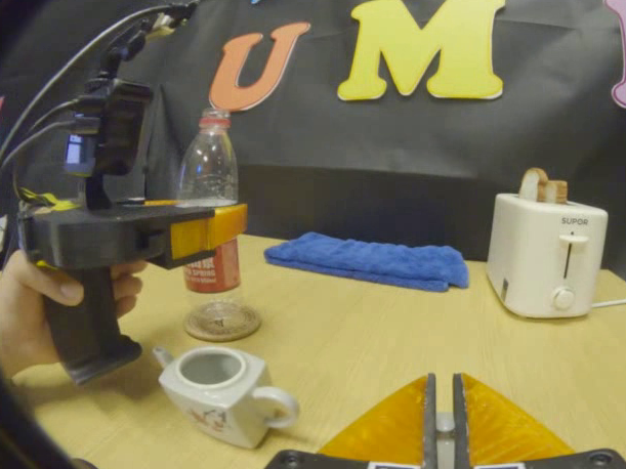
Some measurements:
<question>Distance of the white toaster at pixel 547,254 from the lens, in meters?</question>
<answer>Looks like 0.337 meters.</answer>
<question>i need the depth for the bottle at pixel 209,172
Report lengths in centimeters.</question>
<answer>The depth is 31.4 centimeters.</answer>
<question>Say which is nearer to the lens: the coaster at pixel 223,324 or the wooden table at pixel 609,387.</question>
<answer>I'd say the wooden table.</answer>
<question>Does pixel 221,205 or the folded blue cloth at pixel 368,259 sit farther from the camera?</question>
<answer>Looks like the folded blue cloth at pixel 368,259.</answer>
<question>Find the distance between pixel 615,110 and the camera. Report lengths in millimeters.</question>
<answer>About 398 millimeters from the camera.</answer>
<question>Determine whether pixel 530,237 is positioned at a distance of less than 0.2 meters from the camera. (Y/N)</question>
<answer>N</answer>
